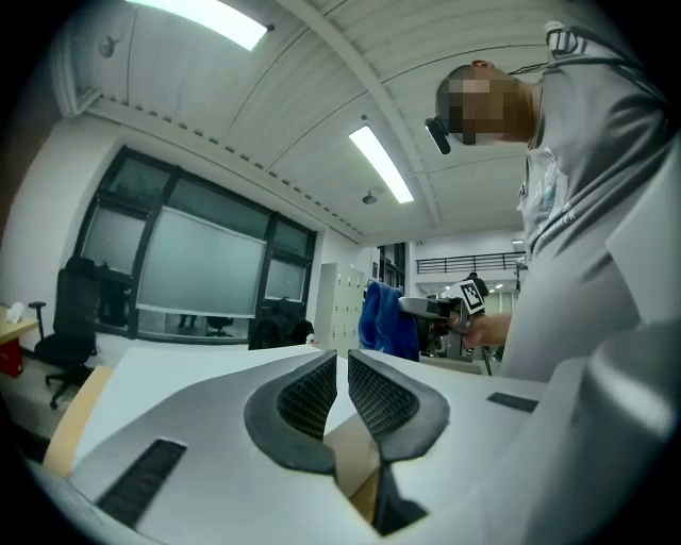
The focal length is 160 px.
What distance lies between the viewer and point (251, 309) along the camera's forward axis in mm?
2262

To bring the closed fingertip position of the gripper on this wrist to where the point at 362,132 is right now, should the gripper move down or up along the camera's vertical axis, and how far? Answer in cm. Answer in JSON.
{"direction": "up", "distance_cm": 121.0}

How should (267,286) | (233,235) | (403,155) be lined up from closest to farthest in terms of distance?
(403,155) < (233,235) < (267,286)

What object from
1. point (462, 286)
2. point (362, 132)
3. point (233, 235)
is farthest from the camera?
point (233, 235)

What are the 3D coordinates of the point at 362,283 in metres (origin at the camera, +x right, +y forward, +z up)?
(0.439, 3.220, -0.268)

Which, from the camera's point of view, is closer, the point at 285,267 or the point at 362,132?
the point at 362,132

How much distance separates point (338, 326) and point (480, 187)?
313.0cm

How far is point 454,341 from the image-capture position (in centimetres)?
24.4

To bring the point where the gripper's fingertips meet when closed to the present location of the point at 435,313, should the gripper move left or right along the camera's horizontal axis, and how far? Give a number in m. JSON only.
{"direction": "right", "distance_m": 0.158}

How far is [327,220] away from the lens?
3.038 meters

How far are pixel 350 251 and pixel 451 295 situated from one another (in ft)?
11.315

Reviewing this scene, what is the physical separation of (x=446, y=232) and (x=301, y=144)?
9.559ft

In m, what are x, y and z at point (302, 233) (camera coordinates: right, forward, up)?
(-0.759, 3.135, 0.740)

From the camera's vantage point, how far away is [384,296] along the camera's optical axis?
0.260m

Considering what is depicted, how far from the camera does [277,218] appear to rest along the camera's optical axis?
263.5 cm

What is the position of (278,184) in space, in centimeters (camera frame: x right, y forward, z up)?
(-96.0, 221.8, 132.4)

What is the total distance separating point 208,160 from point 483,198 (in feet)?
13.126

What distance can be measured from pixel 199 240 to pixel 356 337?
308.7cm

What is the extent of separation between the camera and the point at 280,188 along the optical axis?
7.385 feet

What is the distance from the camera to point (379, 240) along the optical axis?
3661 mm

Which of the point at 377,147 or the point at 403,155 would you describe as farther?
the point at 403,155

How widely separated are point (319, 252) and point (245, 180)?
69.09 inches

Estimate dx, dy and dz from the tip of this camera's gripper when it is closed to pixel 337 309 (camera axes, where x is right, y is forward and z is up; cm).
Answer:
(-5.4, 253.4, -59.7)

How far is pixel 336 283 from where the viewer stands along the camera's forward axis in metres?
2.658

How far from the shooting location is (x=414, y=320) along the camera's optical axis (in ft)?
0.874

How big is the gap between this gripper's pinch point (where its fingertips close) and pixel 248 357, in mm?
311

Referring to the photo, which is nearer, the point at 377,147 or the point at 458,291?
the point at 458,291
